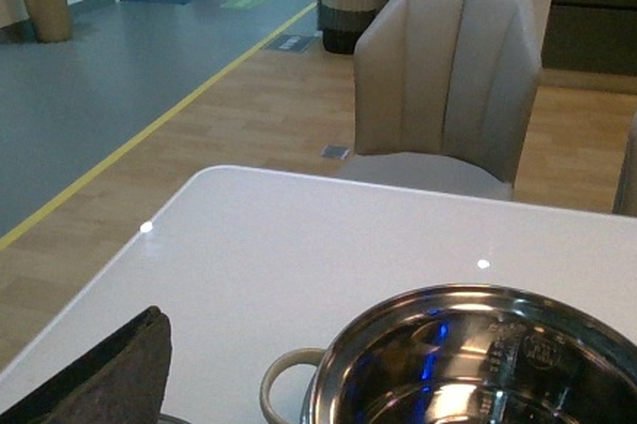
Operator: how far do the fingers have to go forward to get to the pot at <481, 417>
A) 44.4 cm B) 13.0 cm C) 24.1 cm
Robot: C)
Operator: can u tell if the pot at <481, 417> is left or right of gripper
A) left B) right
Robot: B)
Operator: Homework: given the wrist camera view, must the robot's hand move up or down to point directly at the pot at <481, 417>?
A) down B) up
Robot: A)
